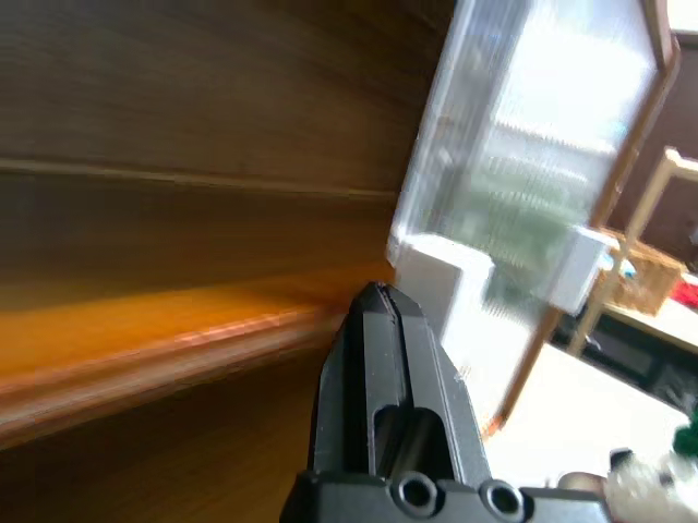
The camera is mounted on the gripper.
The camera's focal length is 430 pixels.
Determine whether the point at column 433, row 137 is located at a distance greater than 2 in from the camera.

Yes.

Quick one: the point at column 217, row 363 or the point at column 362, row 353, which is farther out from the camera?

The point at column 217, row 363.

Find how much deeper the point at column 230, row 330 is than the point at column 385, row 342 in this image.

0.9 in.

Camera distance of the point at column 169, row 362?

3.8 in.

What is the depth value of the point at column 275, row 302?

4.6 in.

